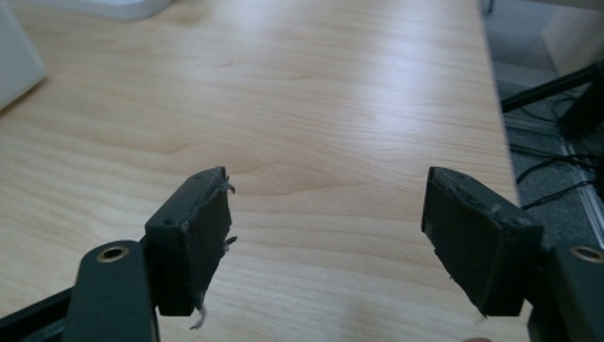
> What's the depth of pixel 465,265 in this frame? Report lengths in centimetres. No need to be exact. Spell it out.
Eight centimetres
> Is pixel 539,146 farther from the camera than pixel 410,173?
Yes
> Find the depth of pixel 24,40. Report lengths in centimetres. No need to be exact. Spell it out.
Twenty-two centimetres
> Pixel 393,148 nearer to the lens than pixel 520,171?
Yes
